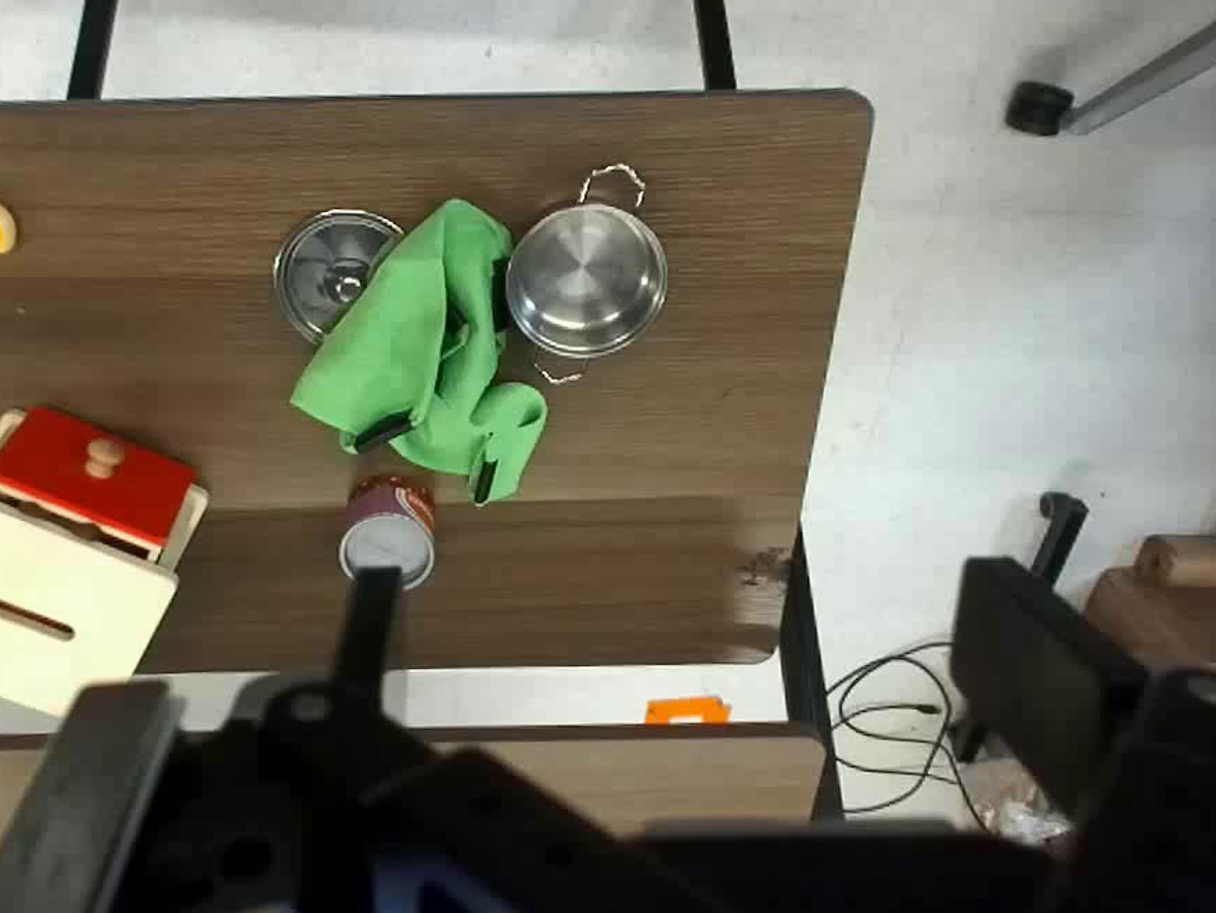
Longest visible extent of the metal lid (centimetres)? Answer in a sentence. Answer: Measured end to end, the metal lid is approximately 8.4 cm.
Planning a pinch grasp: is the metal pot narrower than the 18 cm finger gap? Answer: Yes
To grasp the metal lid, what opening width is needed (centimetres)? Answer in a sentence. Answer: To fit around the metal lid, the fingers should spread 5.6 cm.
Checking: how far is the metal lid at pixel column 334, row 270 from the metal pot at pixel column 587, row 281 (centimetres)? Answer in a sentence. Answer: The metal pot lies at a distance from the metal lid of about 16.1 cm.
